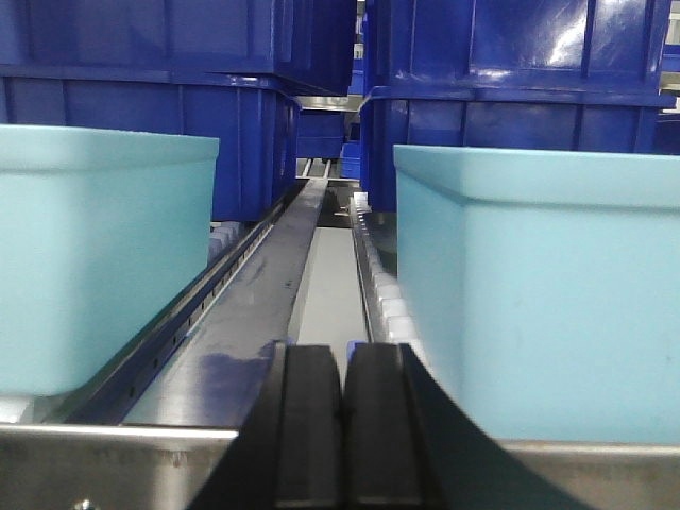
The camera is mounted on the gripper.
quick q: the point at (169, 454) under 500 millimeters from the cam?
yes
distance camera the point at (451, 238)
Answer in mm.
Roughly 230 millimeters.
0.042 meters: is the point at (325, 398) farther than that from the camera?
yes
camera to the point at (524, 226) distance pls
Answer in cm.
Roughly 19.7 centimeters.
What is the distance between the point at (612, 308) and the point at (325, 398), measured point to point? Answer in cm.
15.5 centimeters
